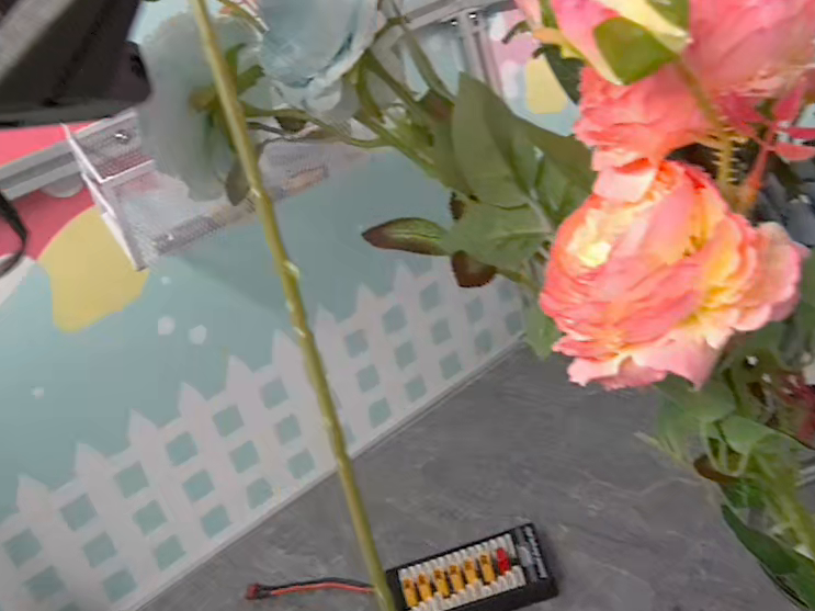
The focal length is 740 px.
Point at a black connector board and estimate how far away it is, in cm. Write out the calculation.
Location: (480, 579)
Edge pixels: (397, 607), (546, 556)
Size in pixels = √((546 − 397)² + (607 − 556)²) = 157 px
True size ≈ 13.5 cm
Distance from the camera = focal length × true size ÷ size in pixels = 740 × 13.5 ÷ 157 = 63.6 cm
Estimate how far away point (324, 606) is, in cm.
68.7
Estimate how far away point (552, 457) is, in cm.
76.4
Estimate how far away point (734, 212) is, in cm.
21.4
